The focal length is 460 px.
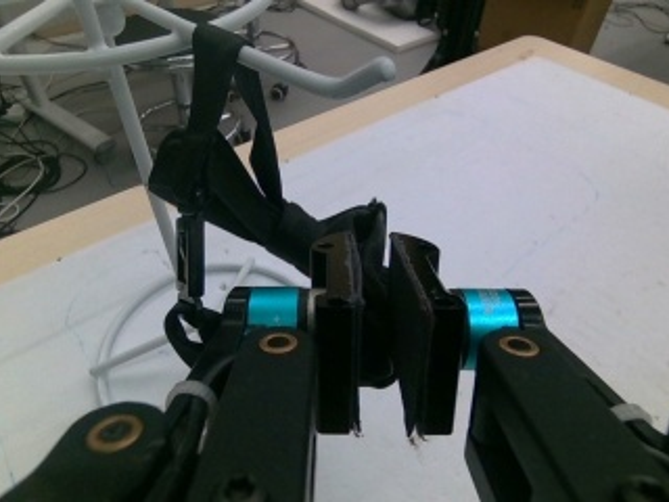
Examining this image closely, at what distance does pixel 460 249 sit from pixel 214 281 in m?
0.18

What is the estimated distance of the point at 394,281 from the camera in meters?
0.10

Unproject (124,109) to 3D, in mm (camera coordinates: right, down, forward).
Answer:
(-66, -44, 141)

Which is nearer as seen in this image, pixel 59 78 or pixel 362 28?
pixel 59 78

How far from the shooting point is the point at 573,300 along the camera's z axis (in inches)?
12.37

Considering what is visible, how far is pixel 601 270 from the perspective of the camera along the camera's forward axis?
1.095ft

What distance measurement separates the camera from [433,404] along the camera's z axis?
81mm

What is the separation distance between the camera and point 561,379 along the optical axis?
6.1cm

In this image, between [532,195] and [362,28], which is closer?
[532,195]

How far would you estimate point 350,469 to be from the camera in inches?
9.08

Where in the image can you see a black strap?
[226,187]

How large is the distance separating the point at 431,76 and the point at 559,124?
0.17 metres

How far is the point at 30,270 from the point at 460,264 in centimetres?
31.5

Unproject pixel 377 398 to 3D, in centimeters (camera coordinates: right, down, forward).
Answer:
(2.4, 8.4, 25.8)

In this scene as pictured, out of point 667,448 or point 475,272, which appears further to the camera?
point 475,272

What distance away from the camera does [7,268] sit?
328mm

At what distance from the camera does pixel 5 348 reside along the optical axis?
26.7 cm

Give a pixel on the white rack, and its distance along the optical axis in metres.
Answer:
(126, 105), 0.141 metres

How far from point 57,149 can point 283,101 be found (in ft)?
2.59
